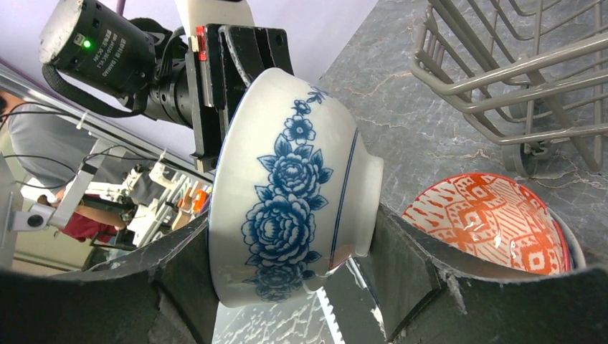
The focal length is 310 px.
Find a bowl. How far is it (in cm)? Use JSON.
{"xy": [298, 180], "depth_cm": 10.9}
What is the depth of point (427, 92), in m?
0.395
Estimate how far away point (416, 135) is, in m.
0.376
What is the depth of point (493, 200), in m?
0.208
